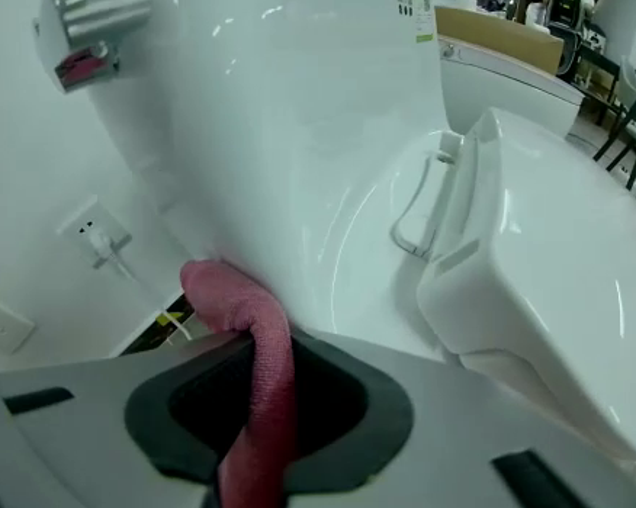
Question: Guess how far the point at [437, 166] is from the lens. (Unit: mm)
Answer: 237 mm

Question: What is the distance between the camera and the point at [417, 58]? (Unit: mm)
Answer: 182 mm

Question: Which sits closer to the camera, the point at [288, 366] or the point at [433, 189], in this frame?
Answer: the point at [288, 366]

